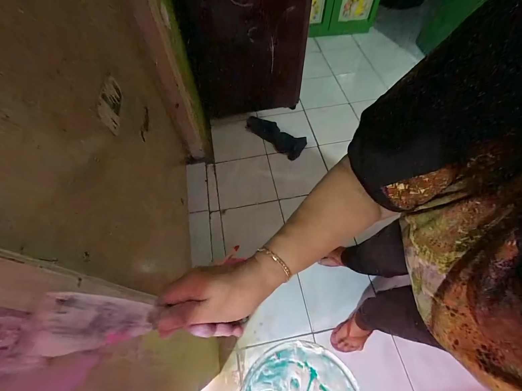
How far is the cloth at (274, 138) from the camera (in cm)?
146.8
